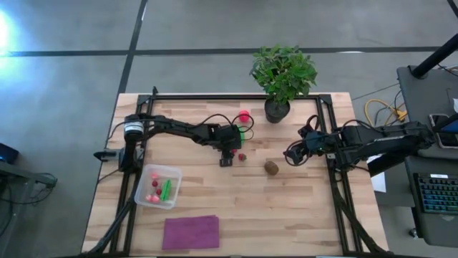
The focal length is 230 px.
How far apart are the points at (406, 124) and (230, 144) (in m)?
0.600
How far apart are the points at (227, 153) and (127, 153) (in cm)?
39.6
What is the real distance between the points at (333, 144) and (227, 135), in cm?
36.7
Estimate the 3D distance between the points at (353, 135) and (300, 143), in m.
0.232
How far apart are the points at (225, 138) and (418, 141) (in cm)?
62.9
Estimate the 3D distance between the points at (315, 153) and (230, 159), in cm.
34.2
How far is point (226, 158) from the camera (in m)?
0.962
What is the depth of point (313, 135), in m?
0.722
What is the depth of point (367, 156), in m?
0.857
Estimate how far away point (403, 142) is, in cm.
77.1
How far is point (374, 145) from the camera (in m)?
0.838
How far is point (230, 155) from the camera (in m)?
0.972
